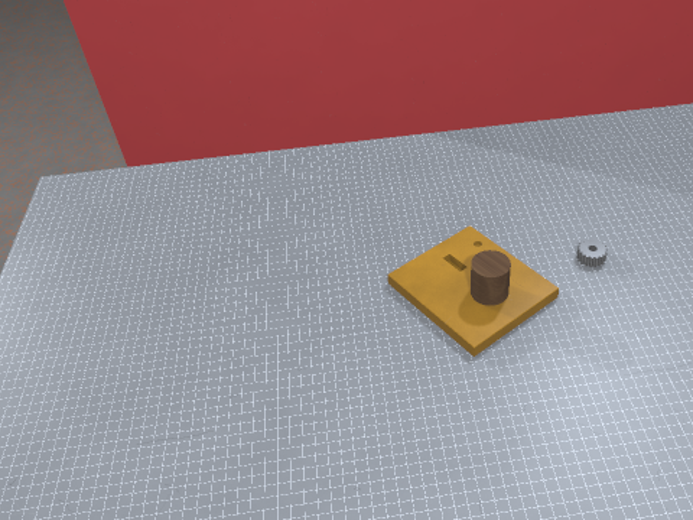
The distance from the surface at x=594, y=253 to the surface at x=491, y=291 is 0.107 meters.
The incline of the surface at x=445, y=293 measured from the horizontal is 0 deg.
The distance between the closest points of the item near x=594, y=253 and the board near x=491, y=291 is 0.043 meters.
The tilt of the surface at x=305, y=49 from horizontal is 90 deg.
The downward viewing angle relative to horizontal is 43 deg.
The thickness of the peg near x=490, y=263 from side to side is 0.030 meters.
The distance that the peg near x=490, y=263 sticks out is 0.031 meters.
